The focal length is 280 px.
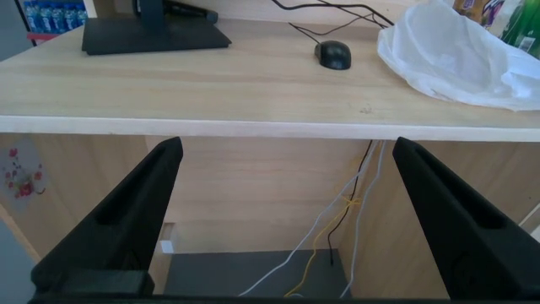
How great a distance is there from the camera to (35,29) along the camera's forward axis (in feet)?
4.928

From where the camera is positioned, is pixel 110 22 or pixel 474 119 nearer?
pixel 474 119

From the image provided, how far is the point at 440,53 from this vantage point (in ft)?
1.156

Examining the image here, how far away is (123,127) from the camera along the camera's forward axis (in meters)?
0.274

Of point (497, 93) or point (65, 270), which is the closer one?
point (65, 270)

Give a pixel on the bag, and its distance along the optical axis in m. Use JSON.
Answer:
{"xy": [456, 55], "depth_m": 0.337}

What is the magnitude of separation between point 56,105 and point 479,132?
1.549ft

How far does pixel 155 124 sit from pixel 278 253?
40.32 inches

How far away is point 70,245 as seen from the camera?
2.83 inches

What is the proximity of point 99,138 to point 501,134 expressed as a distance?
65.6cm

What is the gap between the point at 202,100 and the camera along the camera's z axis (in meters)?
0.313

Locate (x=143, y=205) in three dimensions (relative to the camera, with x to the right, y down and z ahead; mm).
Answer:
(-41, 15, 90)

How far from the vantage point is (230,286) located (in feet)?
3.592

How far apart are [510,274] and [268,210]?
1.014 metres

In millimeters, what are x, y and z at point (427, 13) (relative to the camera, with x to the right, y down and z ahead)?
(224, -209, 384)

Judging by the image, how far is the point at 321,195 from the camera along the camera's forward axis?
1.025 meters

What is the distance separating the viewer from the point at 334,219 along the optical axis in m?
1.092

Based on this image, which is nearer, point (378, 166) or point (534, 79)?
point (534, 79)
